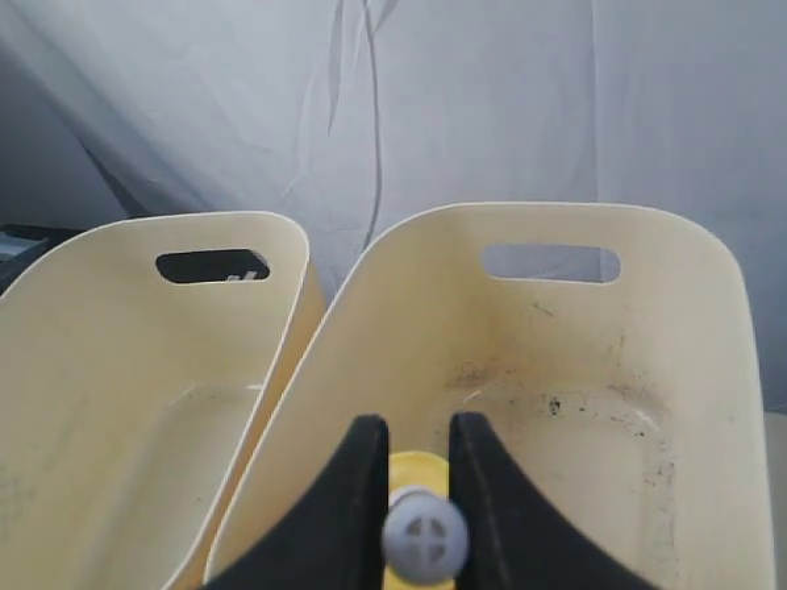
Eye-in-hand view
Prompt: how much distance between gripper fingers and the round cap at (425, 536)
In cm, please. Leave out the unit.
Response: 3.1

